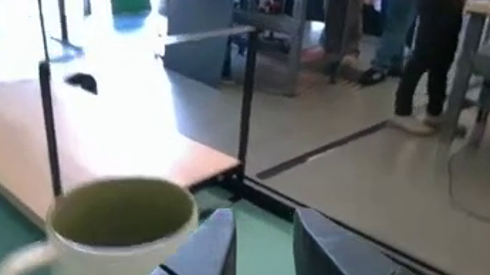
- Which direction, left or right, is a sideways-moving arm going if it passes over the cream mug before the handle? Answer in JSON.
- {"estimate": "left"}
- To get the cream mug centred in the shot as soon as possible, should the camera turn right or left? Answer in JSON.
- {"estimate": "left"}
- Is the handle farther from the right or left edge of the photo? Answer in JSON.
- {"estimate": "right"}
